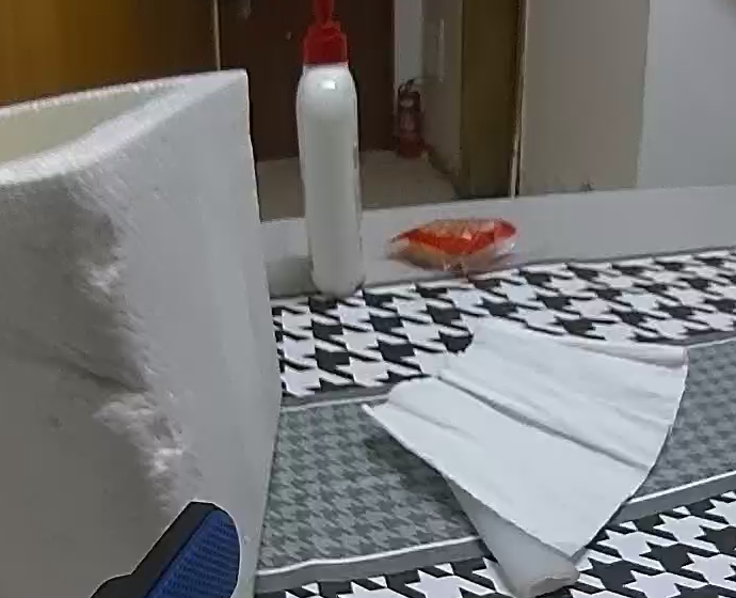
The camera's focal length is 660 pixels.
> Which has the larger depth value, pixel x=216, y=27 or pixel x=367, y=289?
Pixel x=216, y=27
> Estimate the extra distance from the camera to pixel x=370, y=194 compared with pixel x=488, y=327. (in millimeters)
2831 millimeters
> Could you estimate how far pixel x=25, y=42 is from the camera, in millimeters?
1238 millimeters
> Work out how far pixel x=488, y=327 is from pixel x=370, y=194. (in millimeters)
2880 millimeters
